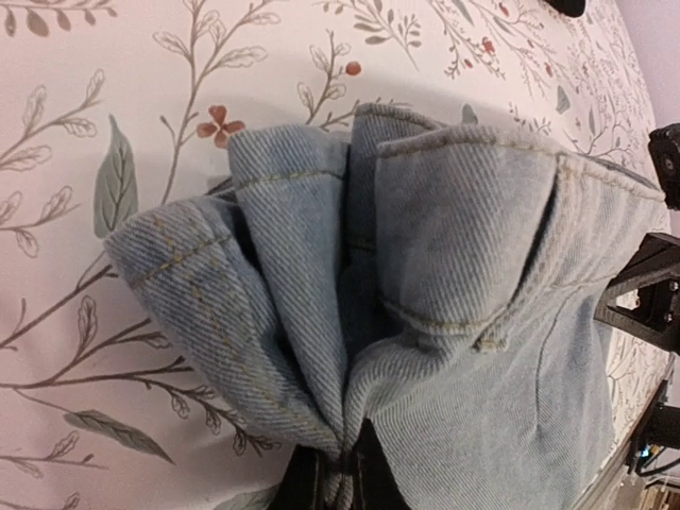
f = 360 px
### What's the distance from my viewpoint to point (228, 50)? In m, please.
Point (228, 50) sits about 0.104 metres away.

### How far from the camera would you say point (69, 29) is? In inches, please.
Maybe 3.0 inches.

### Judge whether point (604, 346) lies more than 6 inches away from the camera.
yes

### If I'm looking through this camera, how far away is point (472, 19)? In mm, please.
168 millimetres from the camera.

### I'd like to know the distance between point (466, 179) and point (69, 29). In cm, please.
Straight line: 12.4 centimetres.

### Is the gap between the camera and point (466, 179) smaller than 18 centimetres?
yes

